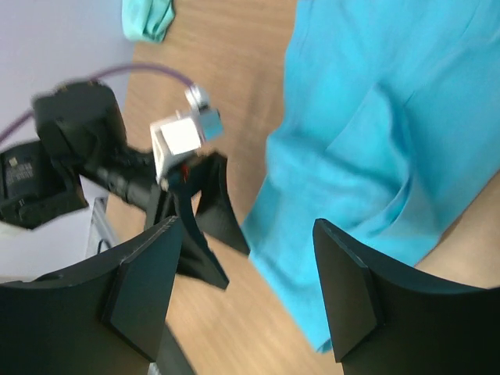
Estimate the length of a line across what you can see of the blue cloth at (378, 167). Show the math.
Physical span: about 18.7 cm
Edge pixels: (268, 140), (478, 192)
Span in the image = sqrt((478 - 268)^2 + (192 - 140)^2) = 216 px
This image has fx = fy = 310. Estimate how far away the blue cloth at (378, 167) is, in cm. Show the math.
Depth = focal length * physical span / span in the image = 310 * 18.7 / 216 = 26.8 cm
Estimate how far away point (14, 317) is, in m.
0.050
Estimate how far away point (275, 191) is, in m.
0.351
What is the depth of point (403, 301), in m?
0.062
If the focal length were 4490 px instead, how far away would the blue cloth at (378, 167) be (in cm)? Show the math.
Depth = focal length * physical span / span in the image = 4490 * 18.7 / 216 = 388.7 cm
